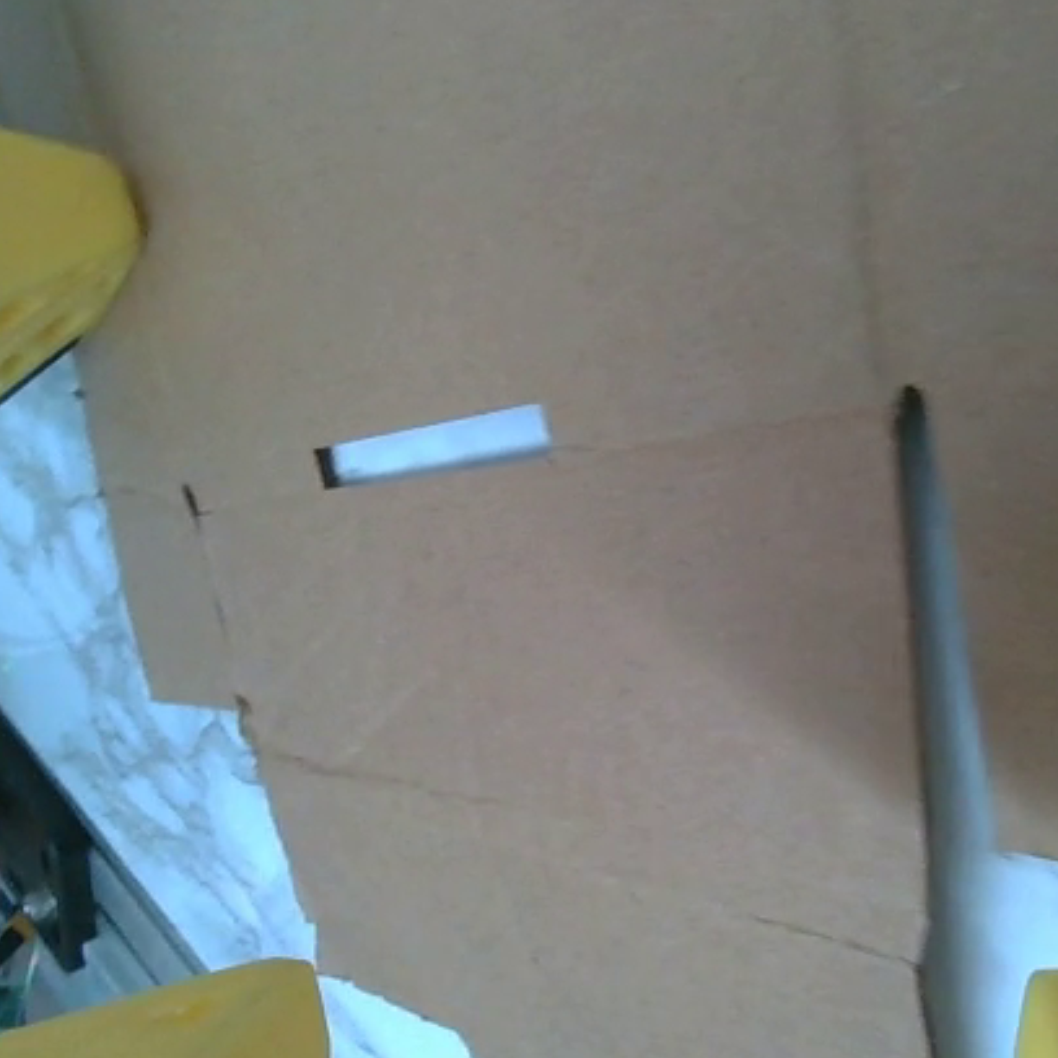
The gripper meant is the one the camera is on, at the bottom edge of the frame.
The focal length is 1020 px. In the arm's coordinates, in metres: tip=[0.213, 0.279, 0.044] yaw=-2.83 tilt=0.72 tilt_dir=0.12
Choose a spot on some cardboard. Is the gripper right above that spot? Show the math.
Cardboard: pixel (615, 691)
Going straight down, the gripper lands at: (866, 867)
Gap right in the picture ~ -0.039 m
Gap up in the picture ~ 0.012 m
Picture right, in the arm's axes = (cos(yaw), sin(yaw)) = (cos(-2.83), sin(-2.83)) = (-0.952, -0.307)
Picture up, in the arm's axes = (-sin(yaw), cos(yaw)) = (0.307, -0.952)
Move = gap right * picture right + gap up * picture up = -0.039 * (-0.952, -0.307) + 0.012 * (0.307, -0.952) = (0.041, 0.001) m
Target = tip + move = (0.213, 0.279) + (0.041, 0.001) = (0.254, 0.280) m
Distance to move = sqrt(0.041**2 + 0.001**2) = 0.041 m
Lined up (within 0.02 m)? 0.041 >= 0.02, so no
